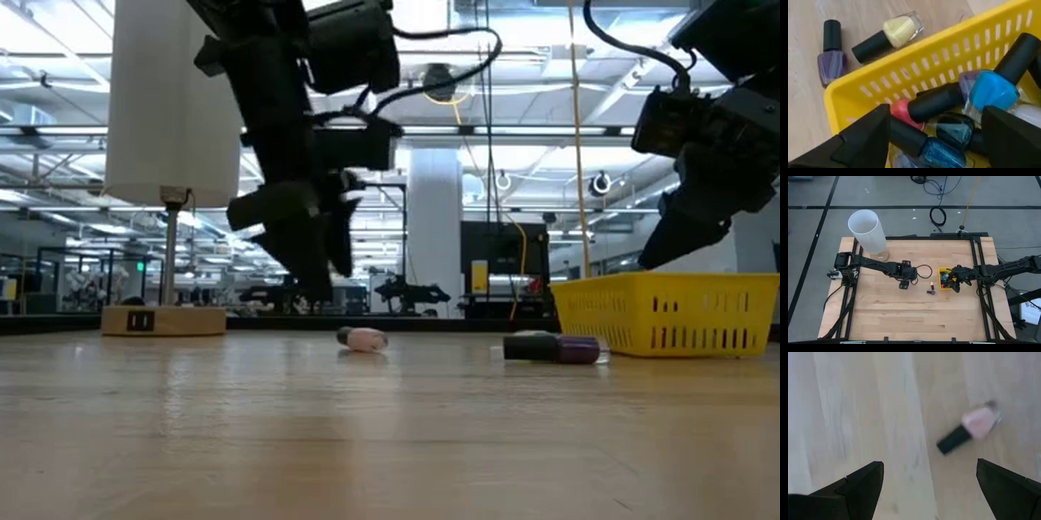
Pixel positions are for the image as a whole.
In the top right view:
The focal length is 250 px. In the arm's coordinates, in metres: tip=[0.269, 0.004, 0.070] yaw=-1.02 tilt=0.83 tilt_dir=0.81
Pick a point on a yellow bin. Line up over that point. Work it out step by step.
Yellow bin: at (985, 40)
Going straight down, the gripper lands at: (946, 130)
Offset right in the image ≈ 0.028 m
Offset up in the image ≈ 0.051 m
Image right, in the arm's axes = (cos(yaw), sin(yaw)) = (cos(-1.02), sin(-1.02)) = (0.523, -0.852)
Image up, in the arm's axes = (-sin(yaw), cos(yaw)) = (0.852, 0.523)
Move = offset right × image right + offset up × image up = 0.028 × (0.523, -0.852) + 0.051 × (0.852, 0.523) = (0.058, 0.003) m
Goal = tip + move = (0.269, 0.004) + (0.058, 0.003) = (0.327, 0.007) m
Distance to move = √(0.058² + 0.003²) = 0.058 m
Lined up already (within 0.02 m)? 0.058 ≥ 0.02, so no
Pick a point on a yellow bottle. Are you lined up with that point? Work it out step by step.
Yellow bottle: at (887, 35)
Going straight down, the gripper lands at: (946, 130)
Offset right in the image ≈ -0.045 m
Offset up in the image ≈ 0.081 m
Image right, in the arm's axes = (cos(yaw), sin(yaw)) = (cos(-1.02), sin(-1.02)) = (0.523, -0.852)
Image up, in the arm's axes = (-sin(yaw), cos(yaw)) = (0.852, 0.523)
Move = offset right × image right + offset up × image up = -0.045 × (0.523, -0.852) + 0.081 × (0.852, 0.523) = (0.045, 0.081) m
Goal = tip + move = (0.269, 0.004) + (0.045, 0.081) = (0.314, 0.085) m
Distance to move = √(0.045² + 0.081²) = 0.093 m
Lined up (within 0.02 m)? 0.093 ≥ 0.02, so no
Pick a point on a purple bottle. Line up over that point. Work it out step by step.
Purple bottle: at (830, 58)
Going straight down, the gripper lands at: (946, 130)
Offset right in the image ≈ -0.093 m
Offset up in the image ≈ 0.066 m
Image right, in the arm's axes = (cos(yaw), sin(yaw)) = (cos(-1.02), sin(-1.02)) = (0.523, -0.852)
Image up, in the arm's axes = (-sin(yaw), cos(yaw)) = (0.852, 0.523)
Move = offset right × image right + offset up × image up = -0.093 × (0.523, -0.852) + 0.066 × (0.852, 0.523) = (0.008, 0.114) m
Goal = tip + move = (0.269, 0.004) + (0.008, 0.114) = (0.277, 0.118) m
Distance to move = √(0.008² + 0.114²) = 0.114 m
Lined up already (within 0.02 m)? 0.114 ≥ 0.02, so no
